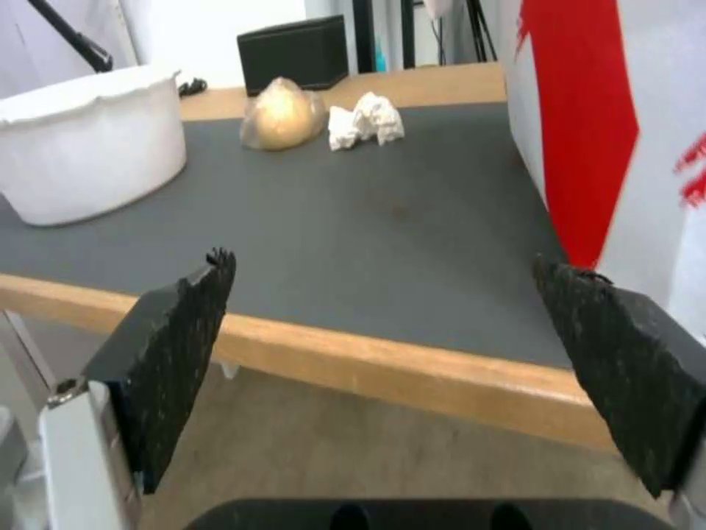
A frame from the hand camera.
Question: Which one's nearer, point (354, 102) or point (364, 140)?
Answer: Point (364, 140)

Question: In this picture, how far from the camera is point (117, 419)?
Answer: 7.4 cm

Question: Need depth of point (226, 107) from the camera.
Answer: 74.8 cm

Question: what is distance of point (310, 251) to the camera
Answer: 30.5 cm

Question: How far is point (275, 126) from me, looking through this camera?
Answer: 46.3 cm

